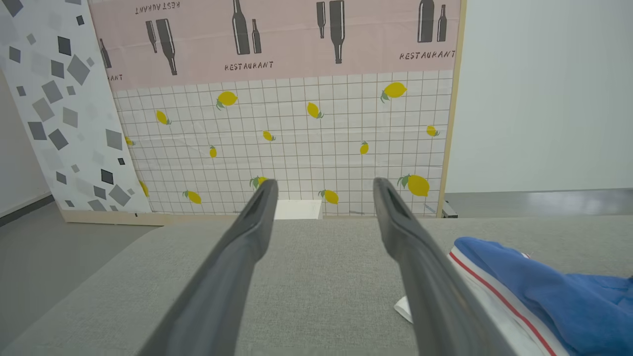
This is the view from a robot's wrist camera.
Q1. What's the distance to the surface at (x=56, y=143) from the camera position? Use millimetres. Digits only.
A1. 1025

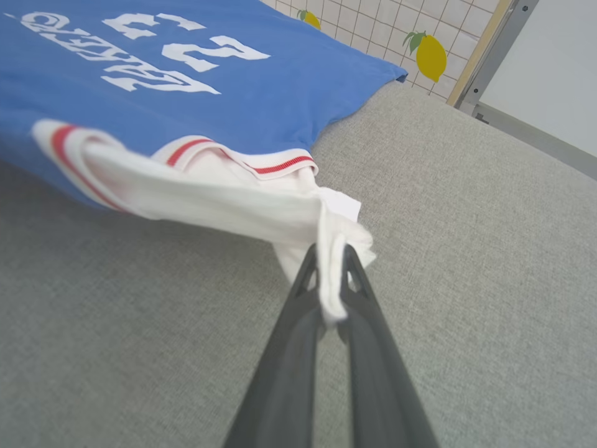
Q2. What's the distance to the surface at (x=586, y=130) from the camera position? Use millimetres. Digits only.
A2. 755

